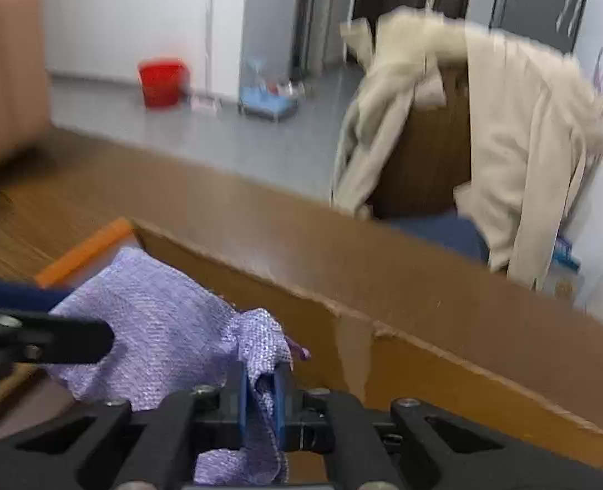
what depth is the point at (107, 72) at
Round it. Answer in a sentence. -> That's 2.8 m.
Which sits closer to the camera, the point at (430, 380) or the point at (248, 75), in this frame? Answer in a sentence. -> The point at (430, 380) is the nearer one.
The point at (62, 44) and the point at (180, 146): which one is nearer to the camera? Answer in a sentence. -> The point at (180, 146) sits closer.
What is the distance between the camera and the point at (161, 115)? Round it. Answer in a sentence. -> The point at (161, 115) sits about 2.5 m away.
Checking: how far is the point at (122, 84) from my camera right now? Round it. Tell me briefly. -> 2.9 m.
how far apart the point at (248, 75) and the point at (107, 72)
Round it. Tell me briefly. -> Close to 1.2 m.
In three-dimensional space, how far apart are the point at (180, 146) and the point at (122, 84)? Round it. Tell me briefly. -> About 1.3 m apart.
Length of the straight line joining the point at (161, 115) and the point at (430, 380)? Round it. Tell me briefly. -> Around 2.6 m.
